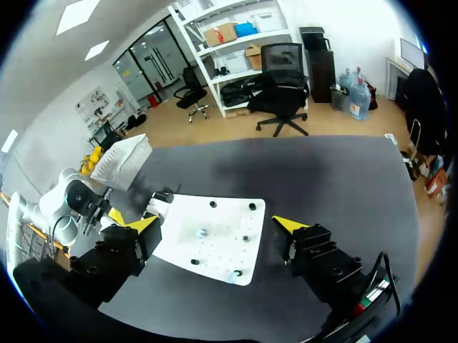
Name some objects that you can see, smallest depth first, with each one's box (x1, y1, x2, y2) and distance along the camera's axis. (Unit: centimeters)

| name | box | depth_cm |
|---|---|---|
| white pegboard | [153, 194, 265, 286] | 24.9 |
| white plastic basket | [91, 134, 152, 191] | 64.8 |
| cardboard box | [245, 44, 262, 71] | 121.7 |
| black office chair | [248, 43, 309, 137] | 126.1 |
| white plastic basket | [222, 51, 250, 74] | 140.6 |
| white metal shelf | [211, 70, 262, 84] | 155.3 |
| cardboard box | [225, 108, 250, 118] | 196.6 |
| black office chair | [174, 67, 215, 124] | 208.6 |
| black office chair | [100, 121, 122, 152] | 232.6 |

